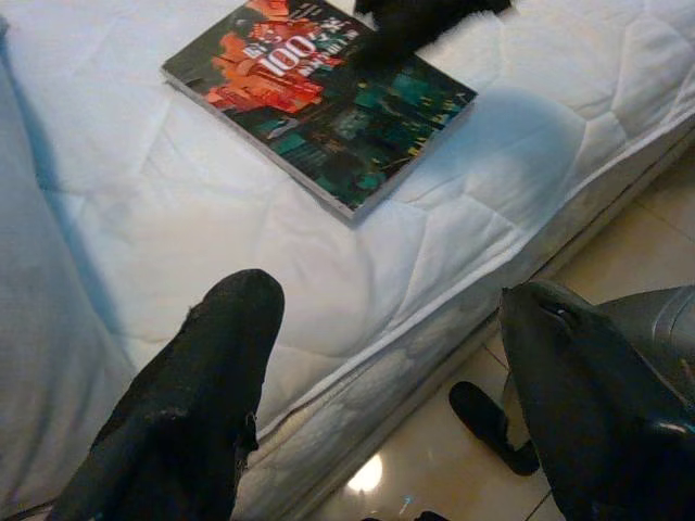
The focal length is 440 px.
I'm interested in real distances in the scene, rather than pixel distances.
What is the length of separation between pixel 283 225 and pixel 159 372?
0.241 meters

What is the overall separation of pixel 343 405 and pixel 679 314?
0.951ft

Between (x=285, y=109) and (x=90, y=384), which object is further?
(x=285, y=109)

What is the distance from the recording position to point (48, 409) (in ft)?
0.576

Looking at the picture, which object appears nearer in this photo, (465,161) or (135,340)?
(135,340)

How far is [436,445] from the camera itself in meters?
0.816

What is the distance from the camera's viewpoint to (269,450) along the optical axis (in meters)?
0.288

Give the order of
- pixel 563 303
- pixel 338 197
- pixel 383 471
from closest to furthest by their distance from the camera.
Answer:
pixel 563 303, pixel 338 197, pixel 383 471

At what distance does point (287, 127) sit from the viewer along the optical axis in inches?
13.00

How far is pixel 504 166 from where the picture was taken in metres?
0.350

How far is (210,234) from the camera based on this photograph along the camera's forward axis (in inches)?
11.66

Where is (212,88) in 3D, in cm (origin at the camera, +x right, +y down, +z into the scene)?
(-10.9, -13.8, 34.6)

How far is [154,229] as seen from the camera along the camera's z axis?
0.295 m

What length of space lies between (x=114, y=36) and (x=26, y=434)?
361 millimetres

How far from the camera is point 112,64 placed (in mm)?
374

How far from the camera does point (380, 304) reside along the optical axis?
305mm

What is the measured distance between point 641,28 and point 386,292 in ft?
1.241

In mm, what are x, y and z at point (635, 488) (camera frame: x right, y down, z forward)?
(39, 31, 61)

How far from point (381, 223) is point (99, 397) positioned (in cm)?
19.7

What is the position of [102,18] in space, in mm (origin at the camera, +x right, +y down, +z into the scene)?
(-229, -227, 407)

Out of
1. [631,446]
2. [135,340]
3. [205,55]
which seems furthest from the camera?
[205,55]

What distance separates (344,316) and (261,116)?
163mm

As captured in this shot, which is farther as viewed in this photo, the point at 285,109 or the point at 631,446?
the point at 285,109
